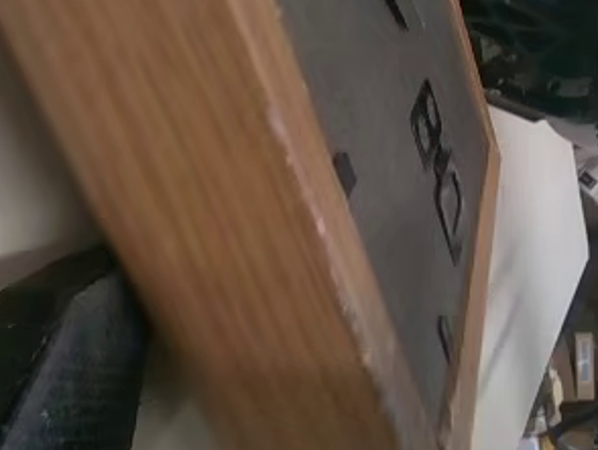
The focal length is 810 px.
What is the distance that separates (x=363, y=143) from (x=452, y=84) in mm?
71

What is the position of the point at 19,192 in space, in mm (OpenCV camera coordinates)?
(-30, -4, 88)

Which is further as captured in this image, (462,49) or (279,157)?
(462,49)

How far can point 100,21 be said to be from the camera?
0.235 ft

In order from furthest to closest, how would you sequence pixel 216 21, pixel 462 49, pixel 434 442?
pixel 462 49 > pixel 434 442 > pixel 216 21

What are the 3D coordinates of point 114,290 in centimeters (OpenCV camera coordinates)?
(-1.8, 0.6, 8.1)

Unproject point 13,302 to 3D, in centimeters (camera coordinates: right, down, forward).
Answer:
(-2.6, 0.7, 7.6)

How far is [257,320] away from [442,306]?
0.148ft

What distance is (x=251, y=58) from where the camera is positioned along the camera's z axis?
0.231ft

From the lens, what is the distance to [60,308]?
0.073 meters

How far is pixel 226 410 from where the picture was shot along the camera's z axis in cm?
8.8

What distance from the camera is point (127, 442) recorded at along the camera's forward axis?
81 millimetres

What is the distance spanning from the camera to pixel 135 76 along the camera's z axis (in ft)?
0.240

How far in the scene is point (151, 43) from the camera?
0.234 ft

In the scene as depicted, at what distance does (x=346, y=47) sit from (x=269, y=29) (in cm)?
3.0

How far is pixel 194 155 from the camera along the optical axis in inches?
2.96

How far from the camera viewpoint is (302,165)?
2.93 inches

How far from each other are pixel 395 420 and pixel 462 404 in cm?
3.3

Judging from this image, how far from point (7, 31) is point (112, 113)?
0.012 meters

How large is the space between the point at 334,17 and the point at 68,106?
0.039 m

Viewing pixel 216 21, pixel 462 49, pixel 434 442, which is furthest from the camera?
pixel 462 49

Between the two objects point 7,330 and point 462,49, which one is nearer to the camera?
point 7,330
